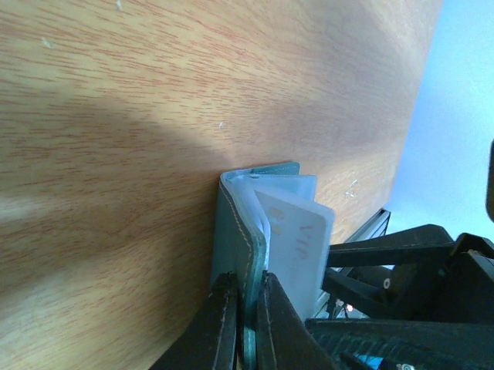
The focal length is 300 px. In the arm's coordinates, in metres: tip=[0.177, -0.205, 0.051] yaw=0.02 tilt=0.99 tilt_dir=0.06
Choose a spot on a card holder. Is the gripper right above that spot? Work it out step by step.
Card holder: pixel (235, 231)
Where the gripper would land: (152, 243)
Error right in the image ≈ 0.010 m
Error up in the image ≈ 0.012 m
Image right, in the arm's axes = (cos(yaw), sin(yaw)) = (cos(0.02), sin(0.02)) = (1.000, 0.020)
Image up, in the arm's axes = (-sin(yaw), cos(yaw)) = (-0.020, 1.000)
Move = error right × image right + error up × image up = 0.010 × (1.000, 0.020) + 0.012 × (-0.020, 1.000) = (0.010, 0.012) m
Goal = tip + move = (0.177, -0.205) + (0.010, 0.012) = (0.187, -0.193) m
Length of the move = √(0.010² + 0.012²) = 0.016 m
Lined up (within 0.02 m)? 0.016 < 0.02, so yes
